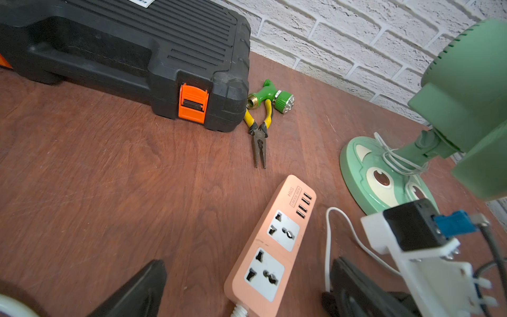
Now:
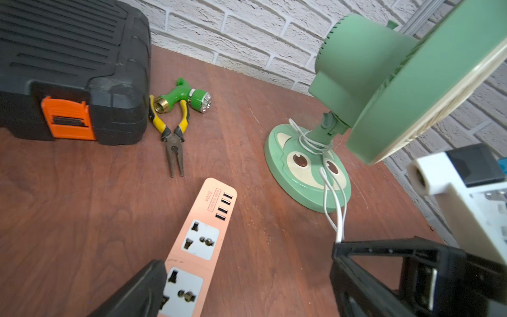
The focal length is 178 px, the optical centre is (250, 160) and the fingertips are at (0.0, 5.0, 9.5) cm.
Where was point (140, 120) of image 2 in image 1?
[241, 112]
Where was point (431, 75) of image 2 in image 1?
out of view
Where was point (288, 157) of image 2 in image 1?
[368, 172]
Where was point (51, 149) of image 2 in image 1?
[172, 126]
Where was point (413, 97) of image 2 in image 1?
out of view
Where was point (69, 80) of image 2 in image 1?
[201, 72]
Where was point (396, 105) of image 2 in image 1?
out of view
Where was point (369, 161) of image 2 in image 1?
[486, 196]
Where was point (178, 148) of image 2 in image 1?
[263, 142]
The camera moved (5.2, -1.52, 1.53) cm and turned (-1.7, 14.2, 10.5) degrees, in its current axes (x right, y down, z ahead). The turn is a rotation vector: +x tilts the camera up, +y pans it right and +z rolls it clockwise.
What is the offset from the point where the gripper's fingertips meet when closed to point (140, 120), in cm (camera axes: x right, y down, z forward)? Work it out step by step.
Match in image 1: (241, 112)
Lens distortion: small
Corrected for the turn = (241, 112) rotated by (1.7, -14.2, -10.5) degrees = (185, 110)
Disparity in x = 185 - 140 = 45 px
Pixels from centre = 185 - 250 = -65 px
Depth = (focal length * move right - pixels from centre * move ahead) / disparity = (178 * 5.2 - (-65) * 1.53) / 45 = (925.6 - (-99.45)) / 45 = 1025.05 / 45 = 22.8 cm
Right of the camera ~ -14.1 cm
Down from the camera ~ -4.8 cm
Offset = (right, down, depth) - fingertips = (-14.1, -4.8, 22.8) - (0.0, 5.0, 9.5) = (-14.1, -9.8, 13.3) cm
If I closed now, would that point be between the fingertips? no
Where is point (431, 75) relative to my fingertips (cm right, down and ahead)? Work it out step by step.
Match in image 1: out of view, so can't triangulate
Estimated depth ~ 16.1 cm
Right of the camera ~ 16.5 cm
Down from the camera ~ -7.3 cm
Offset = (right, down, depth) - fingertips = (16.5, -7.3, 16.1) - (0.0, 5.0, 9.5) = (16.5, -12.3, 6.6) cm
If I closed now, would that point be between the fingertips? no
